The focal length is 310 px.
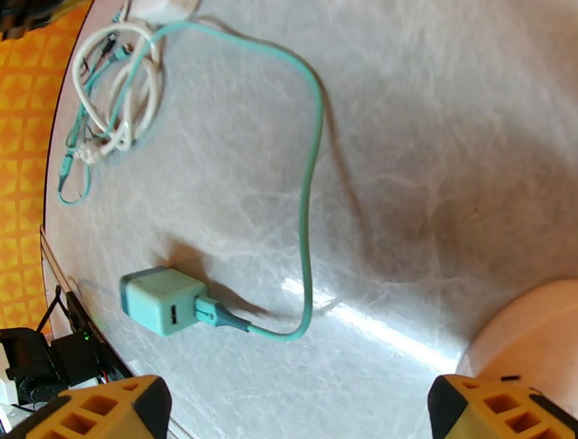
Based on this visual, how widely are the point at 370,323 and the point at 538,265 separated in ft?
0.263

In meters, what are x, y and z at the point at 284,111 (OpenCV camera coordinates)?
(-0.007, -0.060, 0.138)

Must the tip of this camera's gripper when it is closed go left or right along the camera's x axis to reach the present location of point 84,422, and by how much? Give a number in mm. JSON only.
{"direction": "left", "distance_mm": 61}

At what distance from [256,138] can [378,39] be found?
0.257 feet

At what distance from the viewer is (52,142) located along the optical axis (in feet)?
1.118

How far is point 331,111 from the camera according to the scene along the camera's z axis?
0.415 ft

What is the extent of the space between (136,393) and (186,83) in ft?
0.582

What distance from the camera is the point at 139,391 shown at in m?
0.072

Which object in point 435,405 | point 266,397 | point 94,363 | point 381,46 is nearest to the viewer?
point 435,405

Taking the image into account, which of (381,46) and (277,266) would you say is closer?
(381,46)

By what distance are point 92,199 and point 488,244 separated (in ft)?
1.079

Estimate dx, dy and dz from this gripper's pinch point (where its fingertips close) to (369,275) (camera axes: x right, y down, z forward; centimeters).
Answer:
(2.8, -3.2, 3.9)

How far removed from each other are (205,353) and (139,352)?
0.355 feet

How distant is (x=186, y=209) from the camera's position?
7.08 inches

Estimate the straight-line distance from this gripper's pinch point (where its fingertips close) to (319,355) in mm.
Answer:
58

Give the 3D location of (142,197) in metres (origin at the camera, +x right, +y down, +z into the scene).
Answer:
(-0.117, -0.029, 0.204)

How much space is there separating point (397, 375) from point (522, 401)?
73 mm

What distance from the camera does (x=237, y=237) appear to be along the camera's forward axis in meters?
0.161

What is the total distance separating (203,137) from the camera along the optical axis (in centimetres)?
16.6

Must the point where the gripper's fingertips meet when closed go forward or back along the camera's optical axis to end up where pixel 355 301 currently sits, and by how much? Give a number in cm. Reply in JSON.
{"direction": "forward", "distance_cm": 4.3}

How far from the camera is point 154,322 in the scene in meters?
0.150

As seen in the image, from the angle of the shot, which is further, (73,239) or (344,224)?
(73,239)

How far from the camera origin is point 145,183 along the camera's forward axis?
200 mm

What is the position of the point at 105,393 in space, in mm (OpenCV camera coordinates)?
(-58, 47, 67)

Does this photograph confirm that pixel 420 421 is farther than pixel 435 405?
Yes

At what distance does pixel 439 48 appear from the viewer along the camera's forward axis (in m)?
0.098

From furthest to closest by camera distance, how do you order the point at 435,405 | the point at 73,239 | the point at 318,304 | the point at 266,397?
the point at 73,239
the point at 266,397
the point at 318,304
the point at 435,405
